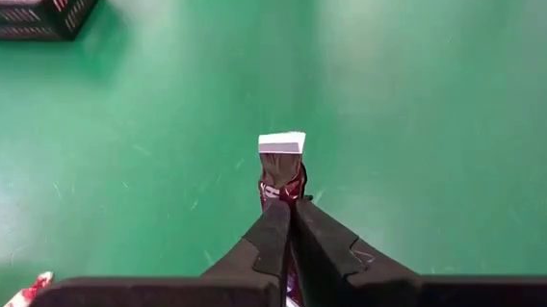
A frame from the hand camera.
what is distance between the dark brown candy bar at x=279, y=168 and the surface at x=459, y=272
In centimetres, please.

Approx. 14.3 cm.

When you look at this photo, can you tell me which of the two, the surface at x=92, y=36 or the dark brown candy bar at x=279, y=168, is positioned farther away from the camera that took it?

The surface at x=92, y=36.

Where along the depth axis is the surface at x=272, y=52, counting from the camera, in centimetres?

Approx. 28.3 cm.

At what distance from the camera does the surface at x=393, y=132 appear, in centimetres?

Approx. 23.0 cm.

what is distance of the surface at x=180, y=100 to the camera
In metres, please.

Approx. 0.263 m.

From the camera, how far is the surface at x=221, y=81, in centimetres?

Approx. 27.1 cm.

